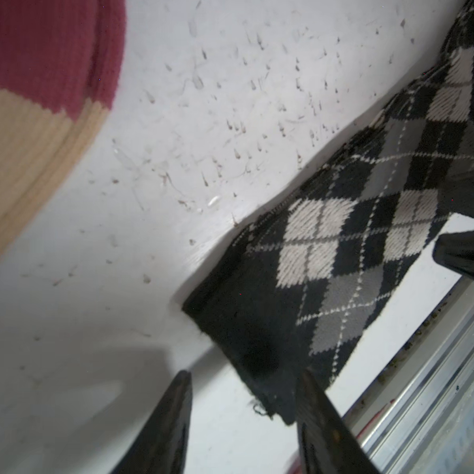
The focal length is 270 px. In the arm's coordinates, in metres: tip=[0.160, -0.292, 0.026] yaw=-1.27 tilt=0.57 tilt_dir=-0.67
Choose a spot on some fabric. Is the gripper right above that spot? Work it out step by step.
Fabric: pixel (303, 280)
Where the gripper would land: (226, 365)
Error right in the picture ≈ 0.034 m
Error up in the picture ≈ 0.028 m
Picture right, in the arm's axes = (cos(yaw), sin(yaw)) = (cos(-1.27), sin(-1.27)) = (0.296, -0.955)
Picture up, in the arm's axes = (-sin(yaw), cos(yaw)) = (0.955, 0.296)
Move = error right * picture right + error up * picture up = 0.034 * (0.296, -0.955) + 0.028 * (0.955, 0.296) = (0.037, -0.024) m
New position = tip + move = (0.160, -0.292) + (0.037, -0.024) = (0.197, -0.316) m
Length of the move = sqrt(0.037^2 + (-0.024)^2) = 0.044 m
Lined up (within 0.02 m)? 0.044 >= 0.02, so no
